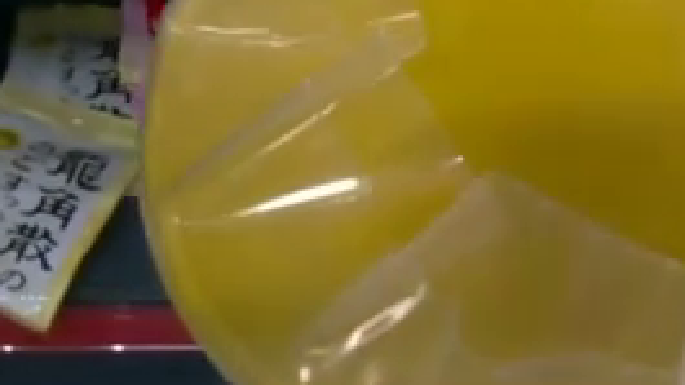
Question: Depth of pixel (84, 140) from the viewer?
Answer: It's 29 in away.

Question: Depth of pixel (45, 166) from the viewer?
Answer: It's 29 in away.

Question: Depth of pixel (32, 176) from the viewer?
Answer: It's 28 in away.

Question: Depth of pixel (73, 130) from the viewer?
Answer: It's 29 in away.

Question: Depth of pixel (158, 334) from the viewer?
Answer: It's 28 in away.

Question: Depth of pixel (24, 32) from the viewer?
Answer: It's 32 in away.

